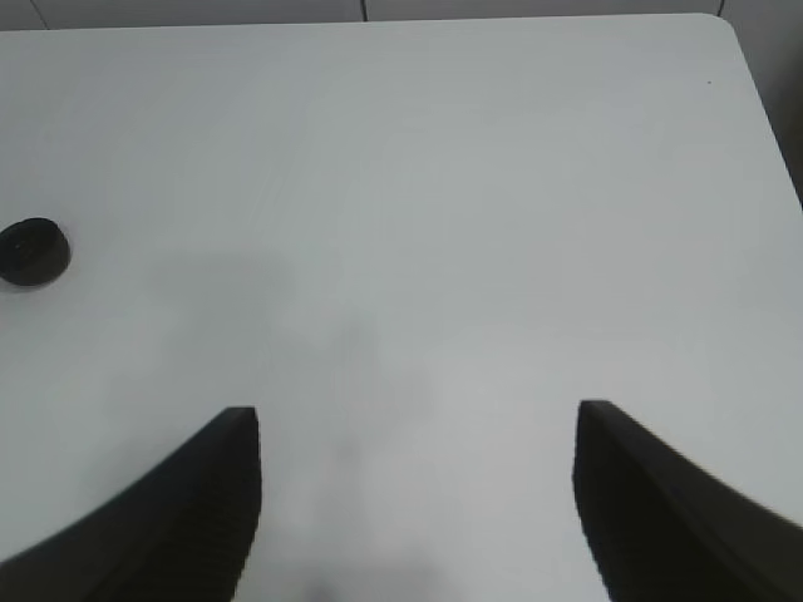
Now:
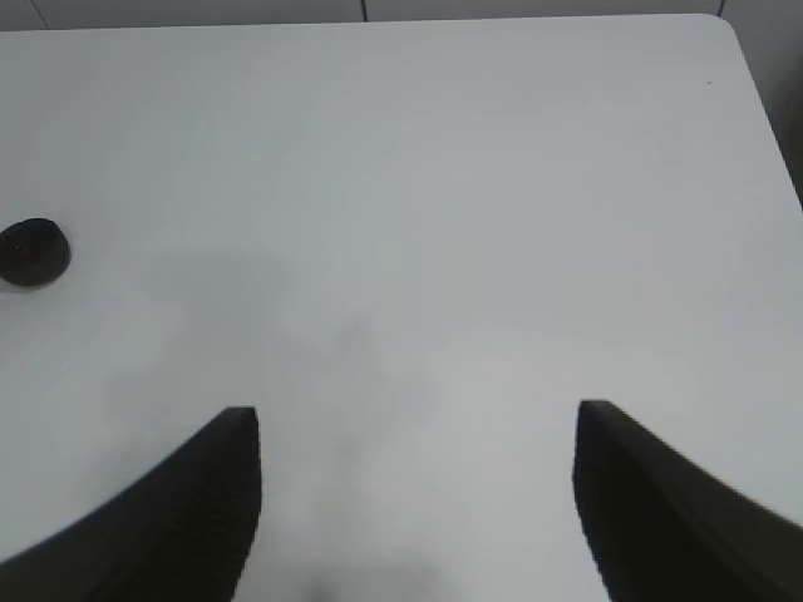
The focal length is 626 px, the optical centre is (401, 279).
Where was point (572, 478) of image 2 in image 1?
on the gripper
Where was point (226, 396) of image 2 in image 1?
[225, 396]
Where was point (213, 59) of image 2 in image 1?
[213, 59]
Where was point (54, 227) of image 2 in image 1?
[54, 227]
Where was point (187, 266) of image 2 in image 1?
[187, 266]
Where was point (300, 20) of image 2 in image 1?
[300, 20]
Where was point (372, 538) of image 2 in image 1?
[370, 538]
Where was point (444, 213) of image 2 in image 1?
[444, 213]
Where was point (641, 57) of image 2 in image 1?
[641, 57]
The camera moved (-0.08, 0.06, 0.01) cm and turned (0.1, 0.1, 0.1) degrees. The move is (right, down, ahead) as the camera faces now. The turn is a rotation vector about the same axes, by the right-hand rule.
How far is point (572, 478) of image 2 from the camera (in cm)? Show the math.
Same point in image 1: it moves with the camera, so can't triangulate
Depth ~ 9.2 cm
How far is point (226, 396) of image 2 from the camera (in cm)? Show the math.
Same point in image 1: (225, 396)
Lens distortion: small
With the camera's turn undone = (225, 396) rotated by (-0.1, -0.1, -0.1) degrees = (224, 397)
Shift in x = 224 - 226 = -2 px, too small to triangulate
Depth ~ 38.0 cm
